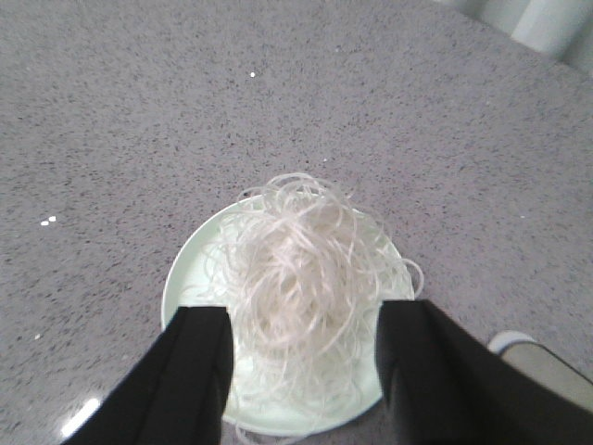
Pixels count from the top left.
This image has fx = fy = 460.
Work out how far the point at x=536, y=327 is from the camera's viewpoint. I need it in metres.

Estimated at 0.346 m.

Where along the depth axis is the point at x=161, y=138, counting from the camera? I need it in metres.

0.432 m, roughly.

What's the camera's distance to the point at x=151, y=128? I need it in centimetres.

Depth: 43.8 cm.

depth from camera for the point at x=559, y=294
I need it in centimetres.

Maybe 36.0 cm.

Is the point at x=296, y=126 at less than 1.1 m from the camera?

yep

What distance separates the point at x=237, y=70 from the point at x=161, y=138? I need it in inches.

Around 4.4 in, point to point.

